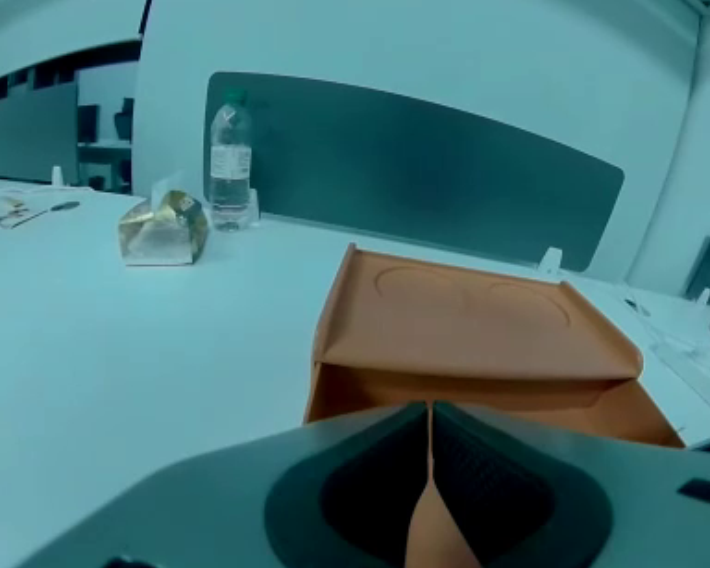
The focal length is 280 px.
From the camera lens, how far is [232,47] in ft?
1.994

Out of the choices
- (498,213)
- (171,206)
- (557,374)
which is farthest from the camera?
(498,213)

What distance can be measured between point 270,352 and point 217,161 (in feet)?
1.069

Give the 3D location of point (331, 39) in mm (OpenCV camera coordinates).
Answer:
(-90, -597, 563)

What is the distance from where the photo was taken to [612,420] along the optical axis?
160mm

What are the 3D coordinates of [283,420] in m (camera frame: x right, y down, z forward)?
(-0.054, 0.098, 0.197)

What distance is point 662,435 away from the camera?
0.110m

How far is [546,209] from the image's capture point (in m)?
0.431

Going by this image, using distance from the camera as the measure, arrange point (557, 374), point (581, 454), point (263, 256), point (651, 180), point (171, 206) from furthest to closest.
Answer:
point (651, 180) > point (263, 256) > point (171, 206) > point (557, 374) > point (581, 454)

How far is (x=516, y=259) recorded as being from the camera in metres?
0.495

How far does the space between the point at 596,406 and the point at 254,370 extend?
30.1 centimetres

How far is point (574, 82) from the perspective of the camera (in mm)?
477

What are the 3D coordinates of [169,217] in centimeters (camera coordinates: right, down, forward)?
(-23.4, -7.7, 32.8)

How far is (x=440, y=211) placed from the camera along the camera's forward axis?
47.5 centimetres

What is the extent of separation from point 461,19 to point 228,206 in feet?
2.235

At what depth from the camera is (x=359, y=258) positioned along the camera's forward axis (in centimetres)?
26.3

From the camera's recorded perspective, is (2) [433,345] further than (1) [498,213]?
No

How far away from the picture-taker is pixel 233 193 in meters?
0.442

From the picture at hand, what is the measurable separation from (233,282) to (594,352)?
0.382 metres

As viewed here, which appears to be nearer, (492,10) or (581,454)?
(581,454)

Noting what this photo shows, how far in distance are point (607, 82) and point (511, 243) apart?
59.9 centimetres

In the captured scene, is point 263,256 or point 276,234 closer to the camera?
point 263,256

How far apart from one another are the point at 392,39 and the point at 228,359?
0.741 meters
